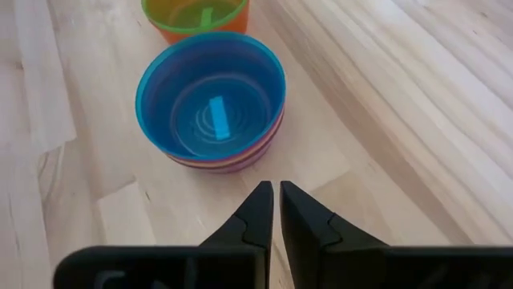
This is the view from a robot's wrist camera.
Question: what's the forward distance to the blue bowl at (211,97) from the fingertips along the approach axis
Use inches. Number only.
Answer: 6.0

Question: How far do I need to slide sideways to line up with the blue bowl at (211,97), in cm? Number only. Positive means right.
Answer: -5.3

